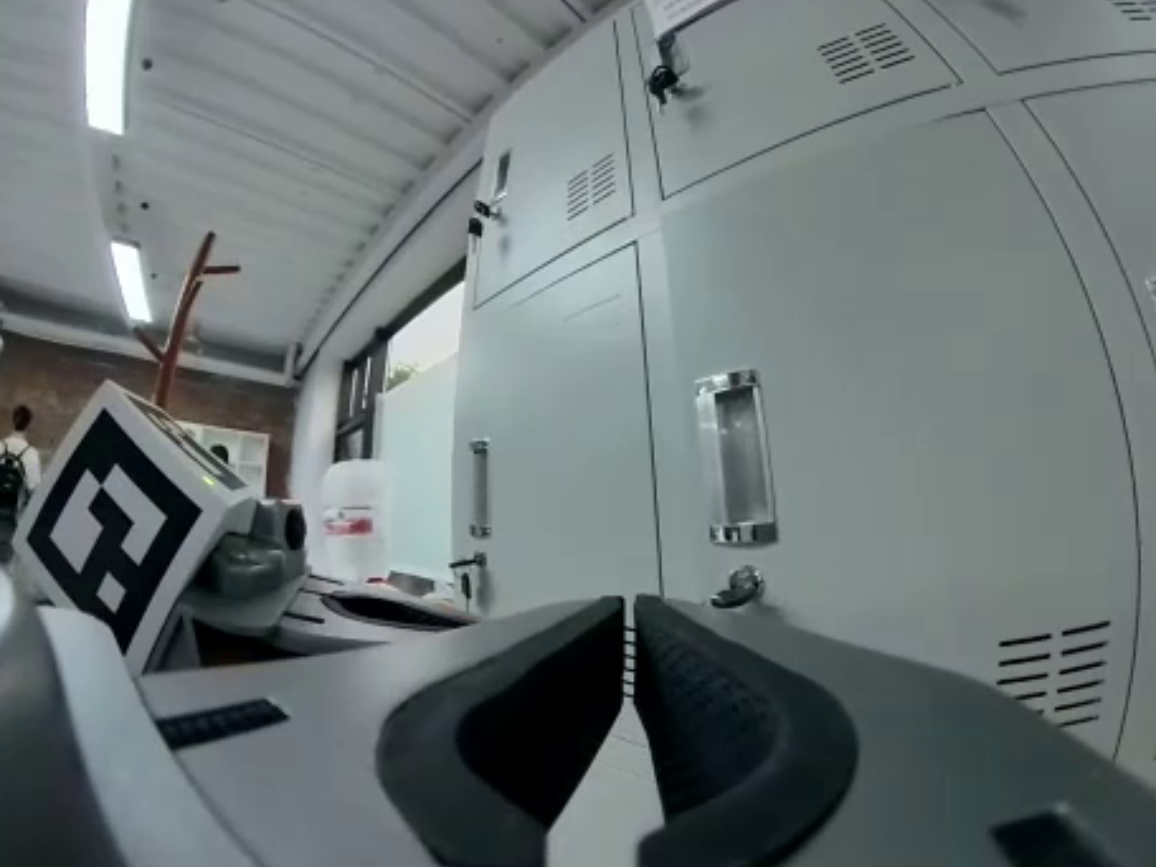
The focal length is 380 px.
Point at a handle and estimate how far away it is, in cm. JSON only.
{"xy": [736, 457], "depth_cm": 23.8}
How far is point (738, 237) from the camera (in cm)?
26.2
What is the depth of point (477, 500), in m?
0.398
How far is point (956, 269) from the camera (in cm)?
17.3
